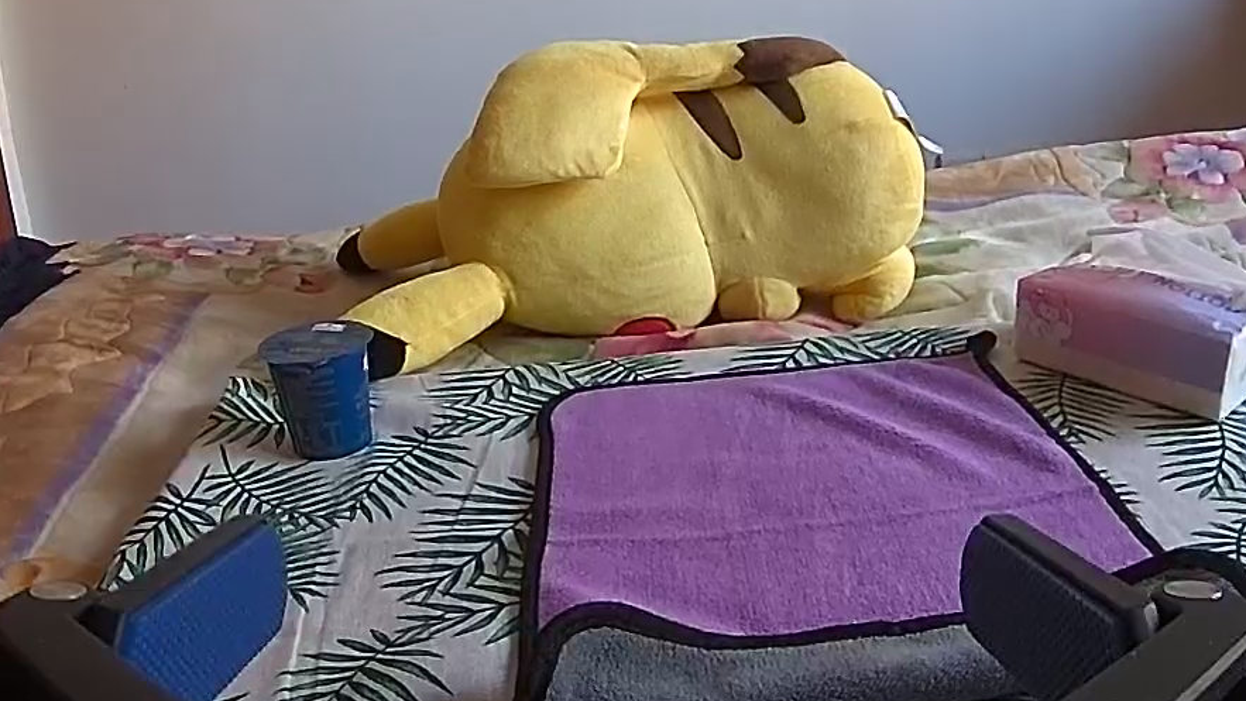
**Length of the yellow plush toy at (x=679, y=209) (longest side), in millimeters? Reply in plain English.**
The longest measurement of the yellow plush toy at (x=679, y=209) is around 374 mm.

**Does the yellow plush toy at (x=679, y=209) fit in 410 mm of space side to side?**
yes

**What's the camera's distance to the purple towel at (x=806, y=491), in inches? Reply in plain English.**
The range from the camera to the purple towel at (x=806, y=491) is 19.9 in.

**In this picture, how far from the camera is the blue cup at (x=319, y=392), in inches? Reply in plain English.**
Seen from the camera, the blue cup at (x=319, y=392) lies at a depth of 22.2 in.

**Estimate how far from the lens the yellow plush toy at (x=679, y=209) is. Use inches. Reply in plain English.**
Looking through the camera, the yellow plush toy at (x=679, y=209) is about 30.4 in away.

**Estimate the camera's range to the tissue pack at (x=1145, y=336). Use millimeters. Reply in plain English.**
The tissue pack at (x=1145, y=336) is at a depth of 559 mm.

